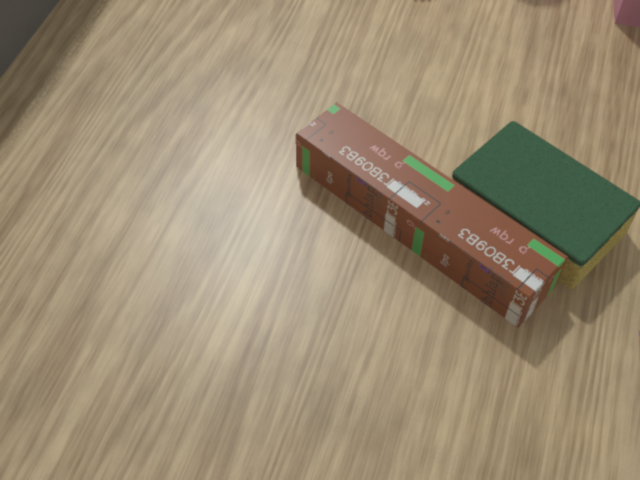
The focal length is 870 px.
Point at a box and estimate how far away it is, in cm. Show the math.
Location: (430, 213)
Edges: (308, 125), (547, 295)
Size in the image = sqrt((547 - 308)^2 + (295 - 125)^2) = 293 px
Real size ≈ 20.1 cm
Distance from the camera = focal length * real size / size in the image = 870 * 20.1 / 293 = 59.7 cm
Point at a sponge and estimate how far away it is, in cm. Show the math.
Location: (550, 197)
Edges: (492, 138), (609, 250)
Size in the image = sqrt((609 - 492)^2 + (250 - 138)^2) = 162 px
Real size ≈ 11.1 cm
Distance from the camera = focal length * real size / size in the image = 870 * 11.1 / 162 = 59.6 cm
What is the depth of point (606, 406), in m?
0.533
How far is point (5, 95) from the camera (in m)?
0.683
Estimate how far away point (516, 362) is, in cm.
55.0
